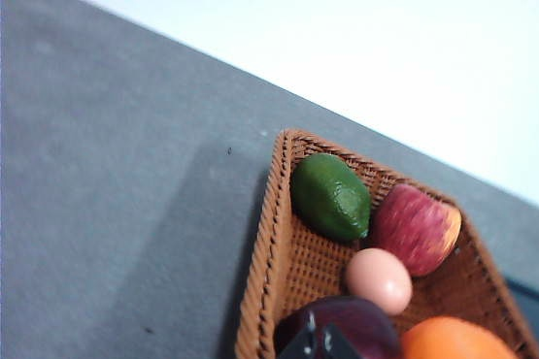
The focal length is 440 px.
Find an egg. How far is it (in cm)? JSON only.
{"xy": [376, 276], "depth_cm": 30.0}
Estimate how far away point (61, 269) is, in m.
0.25
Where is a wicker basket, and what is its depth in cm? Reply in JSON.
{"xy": [296, 266], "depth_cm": 32.9}
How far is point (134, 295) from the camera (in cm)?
25.7
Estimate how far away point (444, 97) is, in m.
0.70
